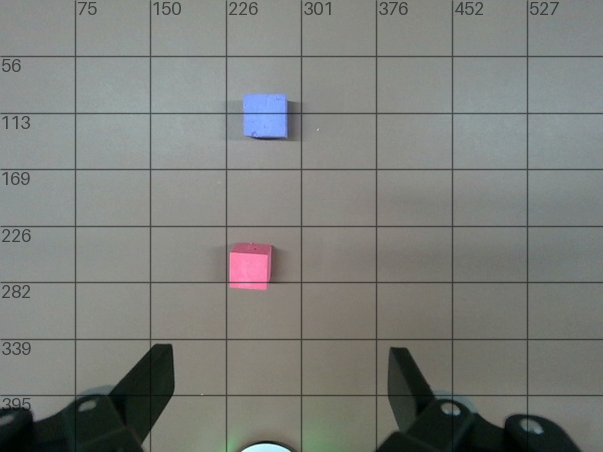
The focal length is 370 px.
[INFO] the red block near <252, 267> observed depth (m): 0.575
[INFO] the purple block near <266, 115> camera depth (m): 0.526
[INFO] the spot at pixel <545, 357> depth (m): 0.667
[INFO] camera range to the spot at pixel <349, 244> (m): 0.626
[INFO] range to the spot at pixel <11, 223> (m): 0.620
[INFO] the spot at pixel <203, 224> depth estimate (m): 0.619
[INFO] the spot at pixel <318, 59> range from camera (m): 0.563
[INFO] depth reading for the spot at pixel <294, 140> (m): 0.590
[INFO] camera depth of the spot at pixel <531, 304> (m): 0.646
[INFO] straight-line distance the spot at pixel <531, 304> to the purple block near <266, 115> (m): 0.562
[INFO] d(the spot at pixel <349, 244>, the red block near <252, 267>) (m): 0.170
